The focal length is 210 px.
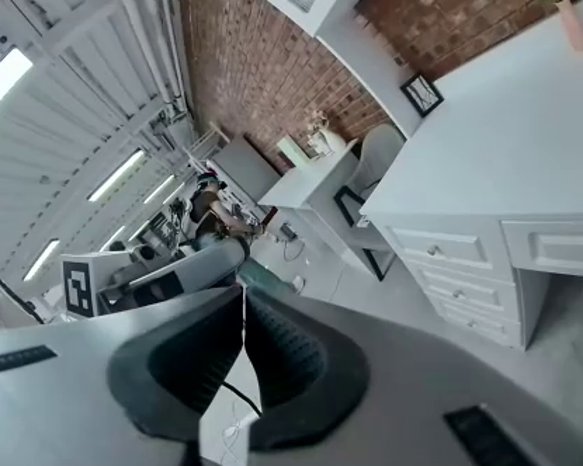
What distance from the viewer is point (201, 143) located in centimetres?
305.5

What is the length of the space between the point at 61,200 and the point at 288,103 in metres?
3.536

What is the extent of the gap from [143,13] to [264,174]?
7.140 feet

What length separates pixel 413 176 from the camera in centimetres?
57.7

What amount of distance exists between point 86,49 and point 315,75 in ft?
6.551

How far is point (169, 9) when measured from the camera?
90.7cm

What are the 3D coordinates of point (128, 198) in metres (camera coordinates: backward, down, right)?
(-3.687, -0.610, -3.444)

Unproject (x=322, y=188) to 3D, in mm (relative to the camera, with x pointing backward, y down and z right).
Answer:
(-1240, -253, 184)

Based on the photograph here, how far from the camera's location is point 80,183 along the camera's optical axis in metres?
2.155

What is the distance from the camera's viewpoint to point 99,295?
0.136 m

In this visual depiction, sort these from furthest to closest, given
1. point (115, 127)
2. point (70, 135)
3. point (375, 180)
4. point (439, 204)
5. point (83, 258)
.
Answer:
point (115, 127) > point (70, 135) > point (375, 180) > point (439, 204) > point (83, 258)

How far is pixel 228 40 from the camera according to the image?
1.139m

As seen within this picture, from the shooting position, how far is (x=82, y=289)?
0.444 ft

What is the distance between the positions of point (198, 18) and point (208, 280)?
203.3 cm

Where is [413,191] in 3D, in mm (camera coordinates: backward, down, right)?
(-539, -97, 325)

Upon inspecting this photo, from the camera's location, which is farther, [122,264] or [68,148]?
[68,148]

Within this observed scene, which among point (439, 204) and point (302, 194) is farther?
point (302, 194)

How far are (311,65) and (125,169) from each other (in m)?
3.180

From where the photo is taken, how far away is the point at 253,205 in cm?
267.6

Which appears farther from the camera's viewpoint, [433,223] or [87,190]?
[87,190]

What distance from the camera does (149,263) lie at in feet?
0.627

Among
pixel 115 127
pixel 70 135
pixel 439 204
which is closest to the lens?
pixel 439 204

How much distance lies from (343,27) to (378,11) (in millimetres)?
188
